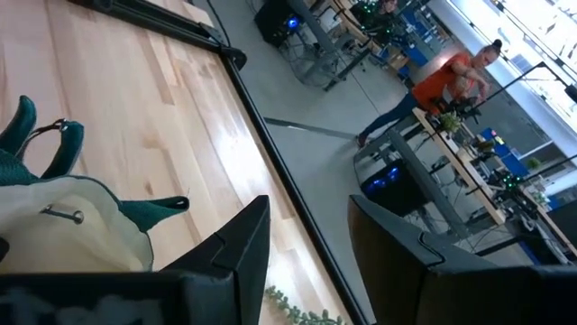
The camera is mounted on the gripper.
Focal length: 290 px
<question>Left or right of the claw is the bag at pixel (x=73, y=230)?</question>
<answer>Left</answer>
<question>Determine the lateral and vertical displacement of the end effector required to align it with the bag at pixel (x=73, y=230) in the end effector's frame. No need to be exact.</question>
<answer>Left by 17cm and down by 7cm</answer>
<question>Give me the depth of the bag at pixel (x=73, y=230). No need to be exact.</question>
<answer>22cm</answer>
